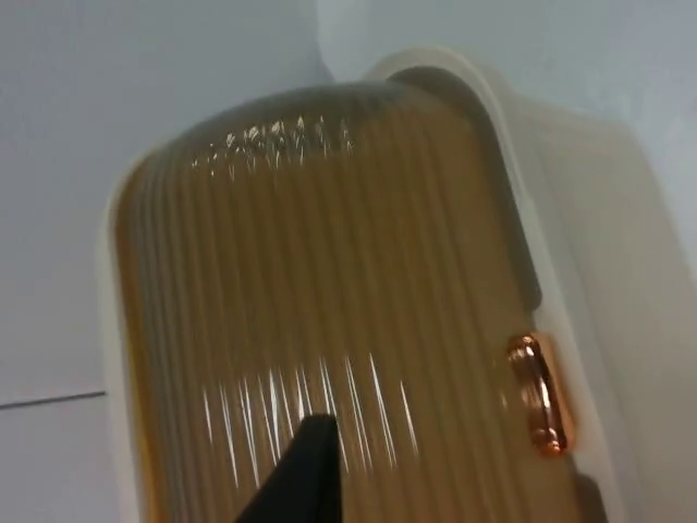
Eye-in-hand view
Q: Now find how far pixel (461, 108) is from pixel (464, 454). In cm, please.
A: 14.2 centimetres
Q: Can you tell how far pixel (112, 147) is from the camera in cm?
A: 53.3 centimetres
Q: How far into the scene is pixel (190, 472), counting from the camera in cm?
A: 26.7 centimetres
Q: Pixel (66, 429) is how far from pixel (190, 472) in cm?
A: 26.6 centimetres
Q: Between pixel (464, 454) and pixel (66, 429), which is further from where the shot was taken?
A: Pixel (66, 429)
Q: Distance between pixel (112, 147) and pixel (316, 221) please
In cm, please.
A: 32.9 centimetres
